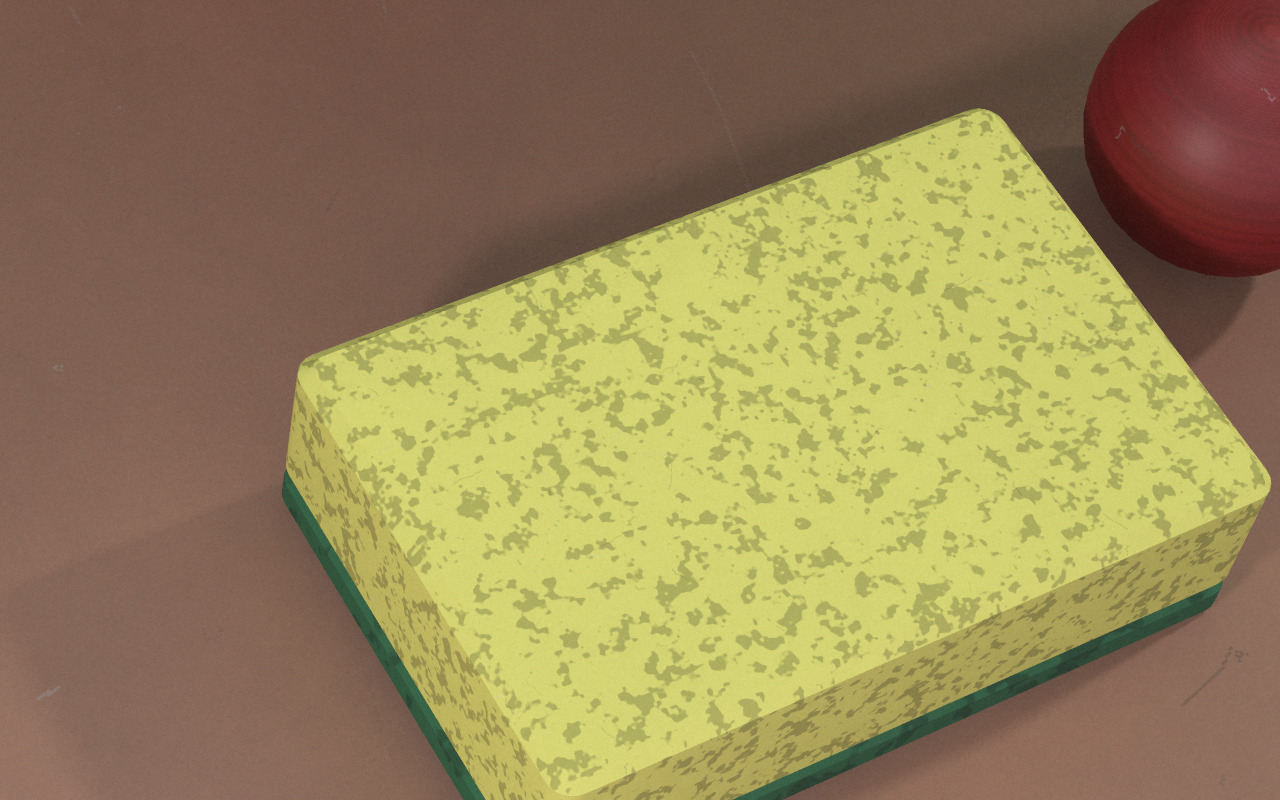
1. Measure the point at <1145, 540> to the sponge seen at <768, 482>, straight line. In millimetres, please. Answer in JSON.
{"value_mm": 50}
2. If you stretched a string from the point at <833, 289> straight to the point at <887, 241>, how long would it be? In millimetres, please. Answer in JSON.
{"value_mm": 12}
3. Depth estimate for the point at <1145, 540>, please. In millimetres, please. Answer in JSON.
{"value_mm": 508}
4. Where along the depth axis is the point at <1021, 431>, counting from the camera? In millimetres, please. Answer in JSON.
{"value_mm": 514}
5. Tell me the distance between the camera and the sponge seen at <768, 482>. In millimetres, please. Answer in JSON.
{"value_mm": 503}
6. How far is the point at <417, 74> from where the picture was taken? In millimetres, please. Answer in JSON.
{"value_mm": 574}
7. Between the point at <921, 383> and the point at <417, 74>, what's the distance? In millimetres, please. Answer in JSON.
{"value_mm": 102}
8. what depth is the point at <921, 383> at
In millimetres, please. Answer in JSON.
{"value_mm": 516}
